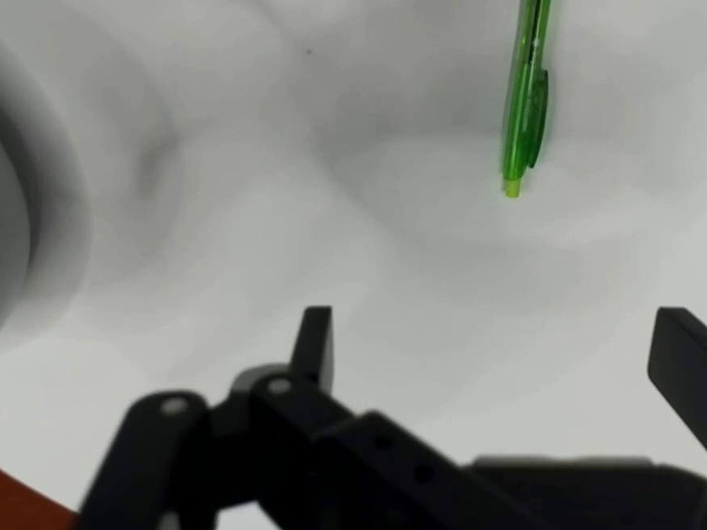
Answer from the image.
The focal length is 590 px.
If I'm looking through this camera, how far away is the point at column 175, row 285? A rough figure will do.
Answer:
30 cm
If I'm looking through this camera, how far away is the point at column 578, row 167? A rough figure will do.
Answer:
25 cm
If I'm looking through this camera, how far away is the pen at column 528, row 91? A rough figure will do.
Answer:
24 cm
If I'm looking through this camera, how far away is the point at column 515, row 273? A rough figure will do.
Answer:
28 cm
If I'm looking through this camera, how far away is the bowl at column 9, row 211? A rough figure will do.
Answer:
24 cm
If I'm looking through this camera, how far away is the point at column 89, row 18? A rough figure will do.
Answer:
24 cm
